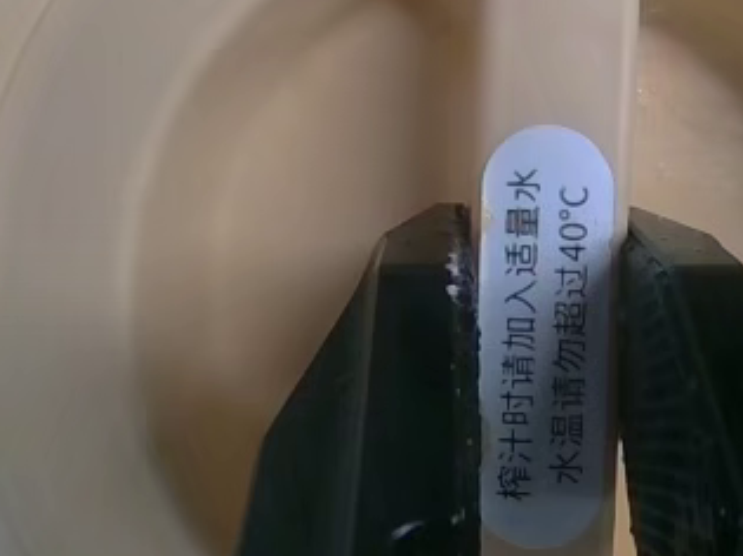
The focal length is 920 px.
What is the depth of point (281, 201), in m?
0.11
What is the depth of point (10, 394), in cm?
9.2
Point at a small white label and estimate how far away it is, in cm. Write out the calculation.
Location: (538, 331)
Edges: (547, 126), (547, 547)
Apparent size = 547 − 126 = 421 px
Physical size ≈ 4.2 cm
Depth = focal length × physical size / apparent size = 920 × 4.2 / 421 = 9.2 cm
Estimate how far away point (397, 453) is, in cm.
6.4
